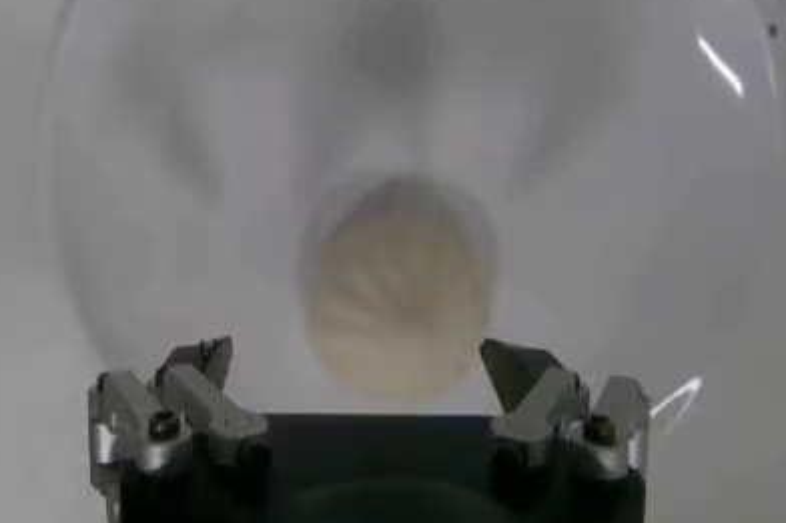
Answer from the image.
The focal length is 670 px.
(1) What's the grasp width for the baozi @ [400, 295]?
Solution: Approx. 0.091 metres
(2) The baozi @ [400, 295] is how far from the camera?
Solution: Approx. 0.297 metres
